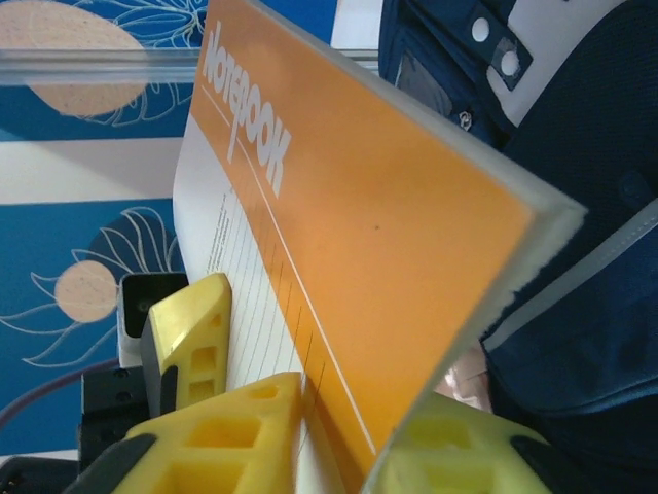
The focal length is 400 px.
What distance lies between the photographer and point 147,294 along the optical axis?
0.234m

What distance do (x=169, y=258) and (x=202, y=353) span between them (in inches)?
22.82

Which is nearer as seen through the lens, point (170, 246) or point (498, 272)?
point (498, 272)

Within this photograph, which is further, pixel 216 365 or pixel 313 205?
pixel 216 365

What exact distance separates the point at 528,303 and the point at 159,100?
69.4 cm

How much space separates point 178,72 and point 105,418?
2.187 ft

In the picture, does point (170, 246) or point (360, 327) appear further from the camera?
point (170, 246)

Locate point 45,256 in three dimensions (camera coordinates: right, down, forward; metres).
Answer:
(-0.462, 0.019, 0.658)

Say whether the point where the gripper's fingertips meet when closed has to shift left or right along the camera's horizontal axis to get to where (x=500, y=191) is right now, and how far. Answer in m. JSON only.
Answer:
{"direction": "right", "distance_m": 0.018}

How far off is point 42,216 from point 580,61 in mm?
758

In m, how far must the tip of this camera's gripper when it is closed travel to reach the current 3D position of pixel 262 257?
0.047

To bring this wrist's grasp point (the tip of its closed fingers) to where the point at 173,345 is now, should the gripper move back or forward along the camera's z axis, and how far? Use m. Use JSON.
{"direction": "forward", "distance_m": 0.055}

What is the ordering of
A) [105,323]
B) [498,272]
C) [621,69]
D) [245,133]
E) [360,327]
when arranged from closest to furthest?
[498,272] → [360,327] → [245,133] → [621,69] → [105,323]

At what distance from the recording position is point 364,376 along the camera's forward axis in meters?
0.069

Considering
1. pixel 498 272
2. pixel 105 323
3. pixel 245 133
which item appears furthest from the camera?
pixel 105 323

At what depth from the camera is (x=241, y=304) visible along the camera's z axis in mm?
143

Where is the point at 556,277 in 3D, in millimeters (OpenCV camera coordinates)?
(129, 18, 223)

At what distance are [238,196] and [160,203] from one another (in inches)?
23.97

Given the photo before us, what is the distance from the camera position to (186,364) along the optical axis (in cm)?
15.1

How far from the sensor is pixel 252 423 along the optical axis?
0.235ft

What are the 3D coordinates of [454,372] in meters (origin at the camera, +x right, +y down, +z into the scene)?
(0.127, 0.125, 0.396)

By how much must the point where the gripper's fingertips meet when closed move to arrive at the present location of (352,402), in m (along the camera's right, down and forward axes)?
(0.003, -0.006, -0.023)

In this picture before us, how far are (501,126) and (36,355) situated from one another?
742 mm

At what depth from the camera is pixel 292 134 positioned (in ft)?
0.335

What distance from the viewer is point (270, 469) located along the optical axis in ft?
0.184

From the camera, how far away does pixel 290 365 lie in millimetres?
101

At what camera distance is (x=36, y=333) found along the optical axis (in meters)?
0.647
